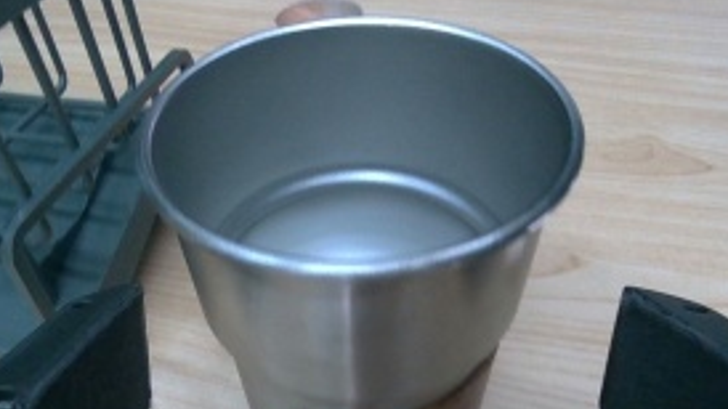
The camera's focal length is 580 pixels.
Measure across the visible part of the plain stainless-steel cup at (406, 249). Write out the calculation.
Real span ≈ 8.3 cm
Edge pixels: (308, 25), (464, 380)
Span in pixels = √((464 − 308)² + (380 − 25)²) = 388 px
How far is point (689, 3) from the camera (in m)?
0.304
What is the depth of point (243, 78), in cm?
12.5
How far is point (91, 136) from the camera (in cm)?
14.3
